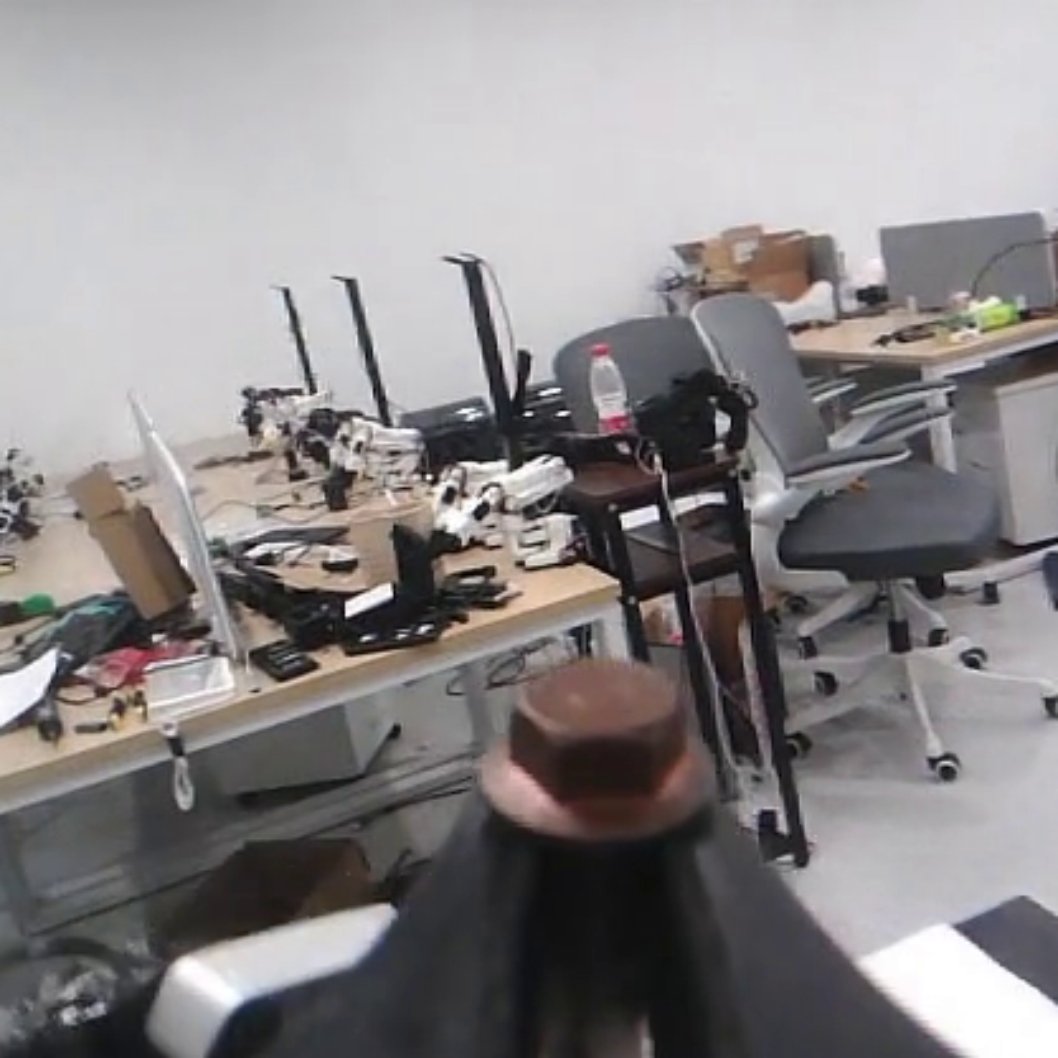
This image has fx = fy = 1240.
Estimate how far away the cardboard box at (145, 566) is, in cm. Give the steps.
Actual size ≈ 19.6 cm
Endpoints: (115, 513), (171, 610)
Size in the image = √((171 − 115)² + (610 − 513)²) = 112 px
Distance = focal length × actual size ÷ size in the image = 1240 × 19.6 ÷ 112 = 217.0 cm
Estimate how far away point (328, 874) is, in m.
2.259
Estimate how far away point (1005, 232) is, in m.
3.829
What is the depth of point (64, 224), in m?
3.995
